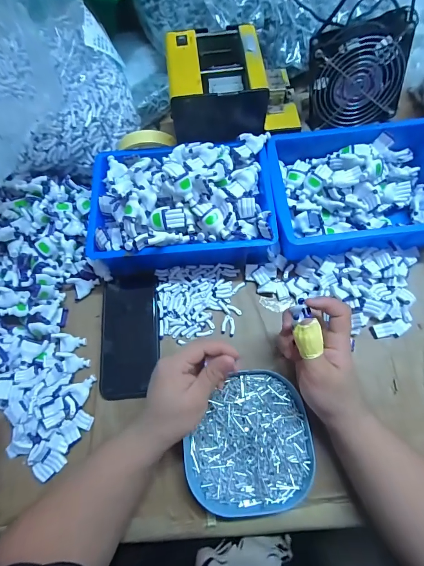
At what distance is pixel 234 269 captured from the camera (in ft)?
1.439

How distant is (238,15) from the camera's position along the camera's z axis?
465mm

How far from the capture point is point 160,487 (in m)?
0.354

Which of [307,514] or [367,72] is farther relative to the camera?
[367,72]

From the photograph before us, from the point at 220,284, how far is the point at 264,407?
0.171 m

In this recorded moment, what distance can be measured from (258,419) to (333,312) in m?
0.153

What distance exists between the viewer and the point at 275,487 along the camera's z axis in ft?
1.077

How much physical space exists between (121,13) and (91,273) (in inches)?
19.57

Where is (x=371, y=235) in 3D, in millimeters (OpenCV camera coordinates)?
(215, -64, 403)

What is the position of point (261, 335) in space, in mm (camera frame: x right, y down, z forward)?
(68, 71, 407)

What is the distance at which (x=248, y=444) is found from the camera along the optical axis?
345 mm

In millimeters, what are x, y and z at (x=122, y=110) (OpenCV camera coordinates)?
(-143, -274, 477)

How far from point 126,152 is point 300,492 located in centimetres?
48.1

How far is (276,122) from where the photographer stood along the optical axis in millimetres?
430

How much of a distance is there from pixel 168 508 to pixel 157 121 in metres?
0.586

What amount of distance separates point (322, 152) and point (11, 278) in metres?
0.495

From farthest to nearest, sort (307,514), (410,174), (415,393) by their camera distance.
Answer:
1. (410,174)
2. (415,393)
3. (307,514)

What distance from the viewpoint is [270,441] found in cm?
34.0

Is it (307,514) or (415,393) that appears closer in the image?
(307,514)

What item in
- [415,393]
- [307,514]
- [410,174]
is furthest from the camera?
[410,174]

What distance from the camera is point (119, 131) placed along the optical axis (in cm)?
47.8

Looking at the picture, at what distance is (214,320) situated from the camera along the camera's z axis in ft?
1.361

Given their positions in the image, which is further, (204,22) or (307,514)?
(204,22)
